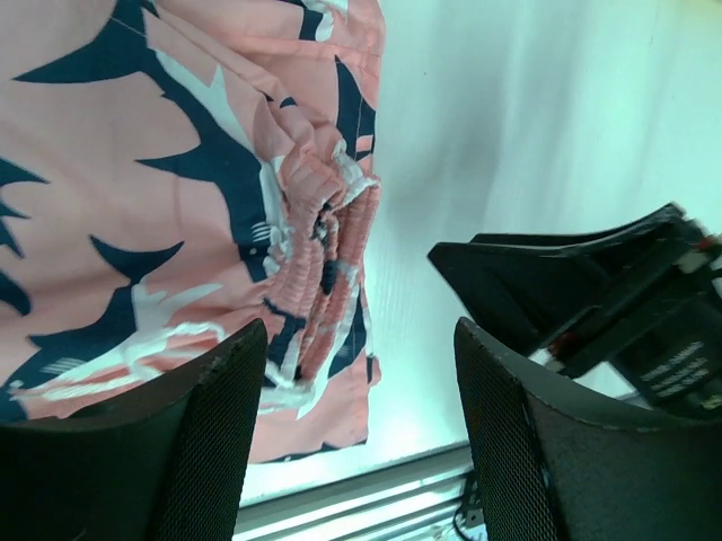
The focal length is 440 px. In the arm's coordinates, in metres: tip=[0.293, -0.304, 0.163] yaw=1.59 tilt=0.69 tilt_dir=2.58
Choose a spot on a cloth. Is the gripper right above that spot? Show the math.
Cloth: pixel (188, 185)
Where the gripper would land: (268, 237)
Gap right in the image ≈ -0.039 m
Gap up in the image ≈ 0.032 m
Image right, in the arm's axes = (cos(yaw), sin(yaw)) = (cos(1.59), sin(1.59)) = (-0.019, 1.000)
Image up, in the arm's axes = (-sin(yaw), cos(yaw)) = (-1.000, -0.019)
Move = gap right × image right + gap up × image up = -0.039 × (-0.019, 1.000) + 0.032 × (-1.000, -0.019) = (-0.031, -0.040) m
New position = tip + move = (0.293, -0.304) + (-0.031, -0.040) = (0.262, -0.344) m
Distance to move = √((-0.031)² + (-0.040)²) = 0.051 m
Lined up (within 0.02 m)? 0.051 ≥ 0.02, so no
